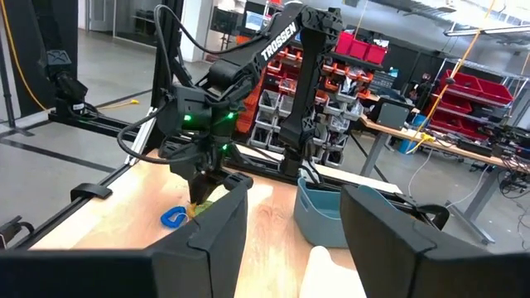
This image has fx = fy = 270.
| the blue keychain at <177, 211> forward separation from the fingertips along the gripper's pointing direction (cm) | 32.3 |
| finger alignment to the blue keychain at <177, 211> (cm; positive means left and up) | 17.4, -22.0 |
